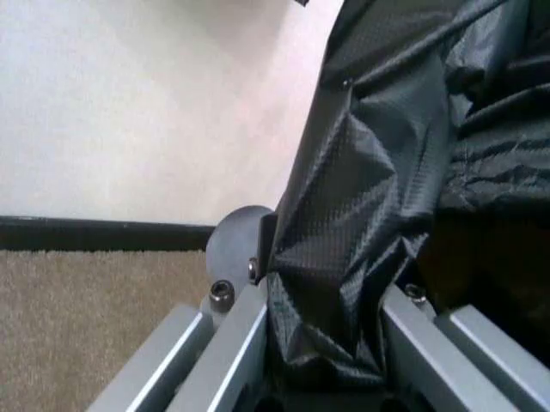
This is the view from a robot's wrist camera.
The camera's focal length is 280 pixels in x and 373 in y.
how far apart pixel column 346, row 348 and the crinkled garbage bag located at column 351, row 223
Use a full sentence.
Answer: Between pixel column 346, row 348 and the crinkled garbage bag located at column 351, row 223, the distance is 1 inch.
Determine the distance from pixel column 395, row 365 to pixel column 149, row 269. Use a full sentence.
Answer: The vector from pixel column 395, row 365 to pixel column 149, row 269 has a length of 20 inches.
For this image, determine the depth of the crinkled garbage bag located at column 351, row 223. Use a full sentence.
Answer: In camera coordinates, the crinkled garbage bag located at column 351, row 223 has a depth of 3 inches.
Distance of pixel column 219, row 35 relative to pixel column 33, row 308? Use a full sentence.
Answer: A straight line from pixel column 33, row 308 to pixel column 219, row 35 would be 15 inches long.
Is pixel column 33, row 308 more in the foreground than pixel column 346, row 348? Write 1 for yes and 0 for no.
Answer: 0
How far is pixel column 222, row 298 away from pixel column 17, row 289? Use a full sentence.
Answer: Between pixel column 222, row 298 and pixel column 17, row 289, the distance is 18 inches.
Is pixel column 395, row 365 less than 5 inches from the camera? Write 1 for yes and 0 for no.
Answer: 1
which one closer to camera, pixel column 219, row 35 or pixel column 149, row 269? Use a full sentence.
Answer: Between pixel column 219, row 35 and pixel column 149, row 269, the one that comes first in depth is pixel column 219, row 35.
